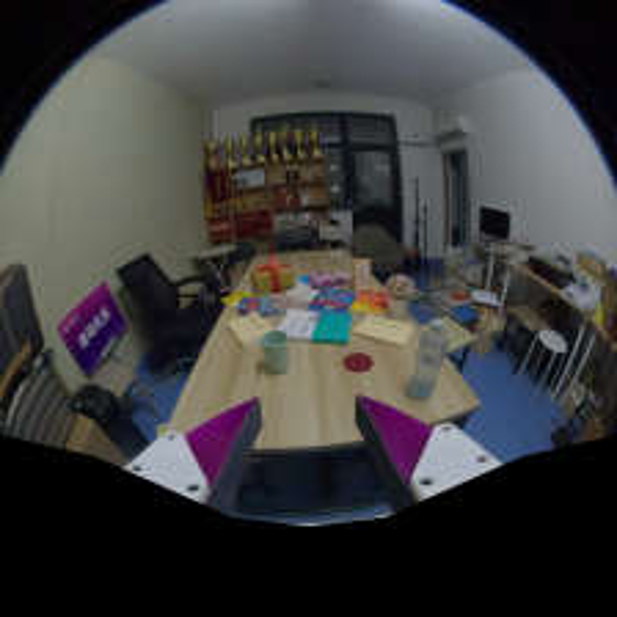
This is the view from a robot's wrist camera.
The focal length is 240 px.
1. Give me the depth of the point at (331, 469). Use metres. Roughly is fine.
1.0 meters
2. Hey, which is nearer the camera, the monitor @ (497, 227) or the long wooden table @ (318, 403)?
The long wooden table
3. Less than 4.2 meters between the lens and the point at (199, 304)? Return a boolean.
True
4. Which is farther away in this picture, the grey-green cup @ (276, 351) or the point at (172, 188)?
The point at (172, 188)
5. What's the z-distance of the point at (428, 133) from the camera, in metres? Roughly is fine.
3.0 meters
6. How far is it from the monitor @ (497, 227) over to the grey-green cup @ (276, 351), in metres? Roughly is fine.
3.0 meters
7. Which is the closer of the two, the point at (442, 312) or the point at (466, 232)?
The point at (442, 312)
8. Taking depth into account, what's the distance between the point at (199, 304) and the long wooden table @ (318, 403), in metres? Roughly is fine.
1.7 meters
